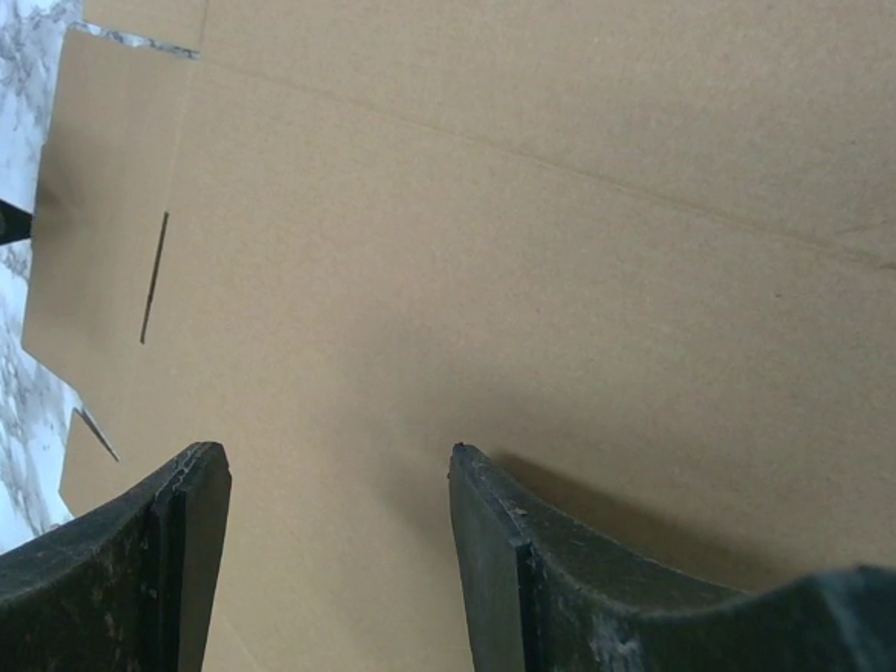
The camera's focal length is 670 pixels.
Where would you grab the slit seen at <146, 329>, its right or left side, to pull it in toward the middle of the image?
right
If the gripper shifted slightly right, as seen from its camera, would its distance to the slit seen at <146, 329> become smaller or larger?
larger
